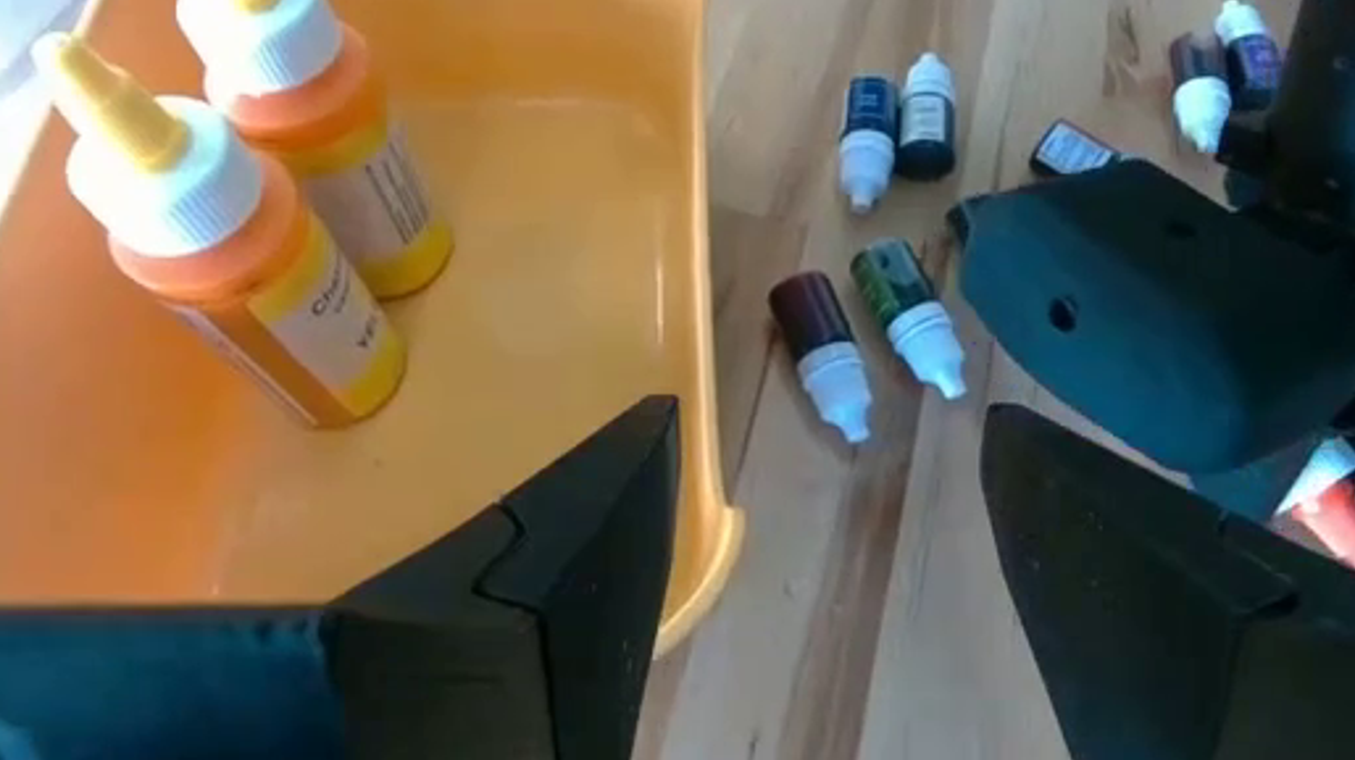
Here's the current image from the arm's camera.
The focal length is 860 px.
- width (the bottle near 224,248) (centimetres): 3.3
- range the bottle near 224,248 to the orange tray near 130,487 (centimetres): 7.2
